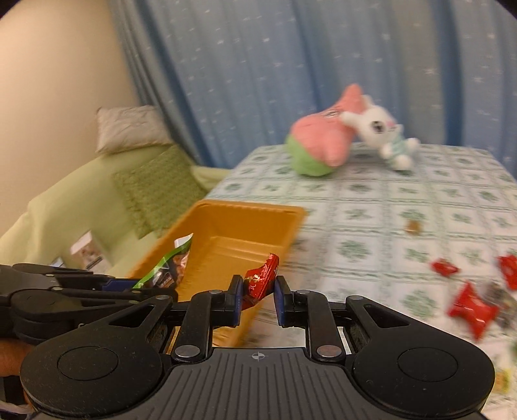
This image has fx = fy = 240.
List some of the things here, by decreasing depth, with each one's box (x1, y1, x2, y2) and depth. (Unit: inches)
- green cushion: [113, 145, 206, 238], 45.0 in
- beige pillow: [96, 105, 172, 153], 43.7 in
- pink plush toy: [286, 84, 365, 176], 18.8 in
- white rabbit plush toy: [340, 95, 420, 171], 17.5 in
- orange plastic tray: [129, 200, 305, 347], 17.5 in
- small brown candy: [405, 220, 422, 235], 13.1 in

